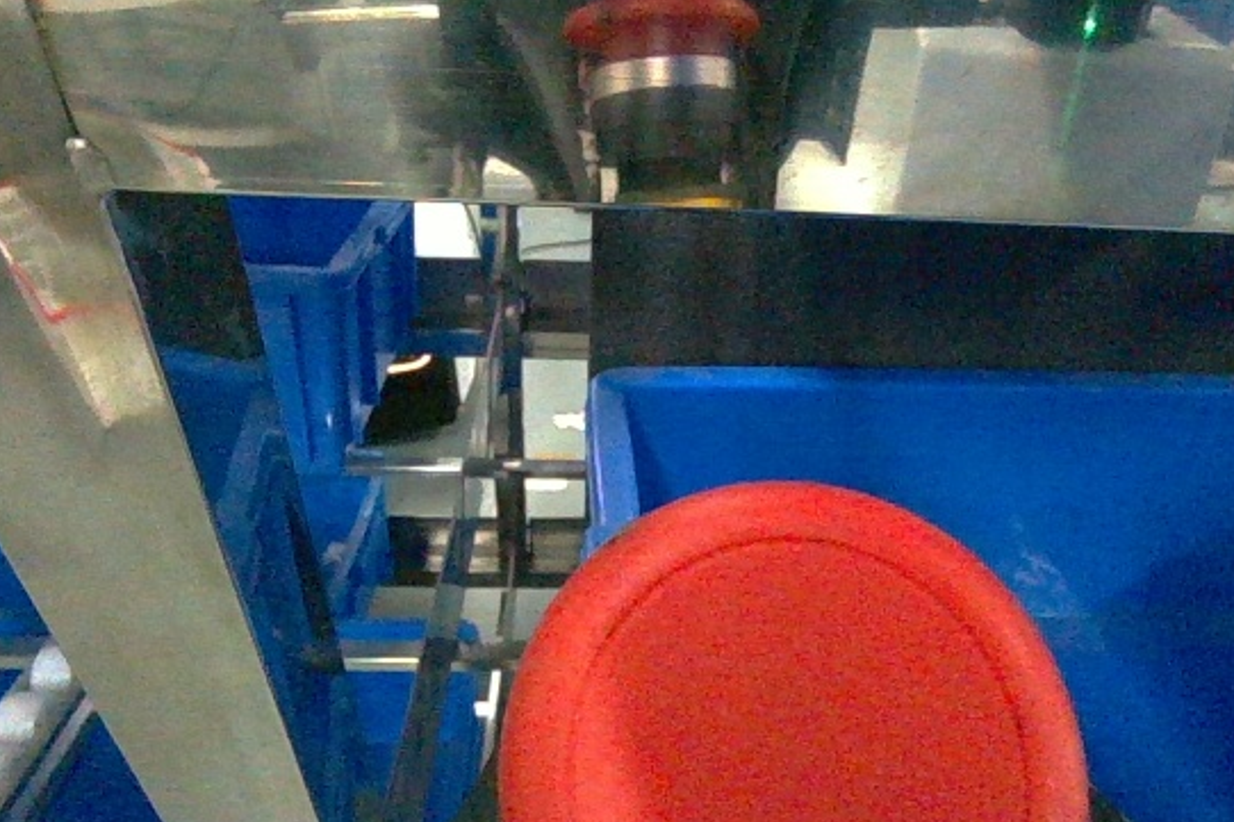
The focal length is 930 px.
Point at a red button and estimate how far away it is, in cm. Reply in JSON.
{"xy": [798, 727], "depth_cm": 6.4}
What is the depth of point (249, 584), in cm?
16.8
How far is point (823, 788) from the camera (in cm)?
6.3
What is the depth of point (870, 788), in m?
0.064
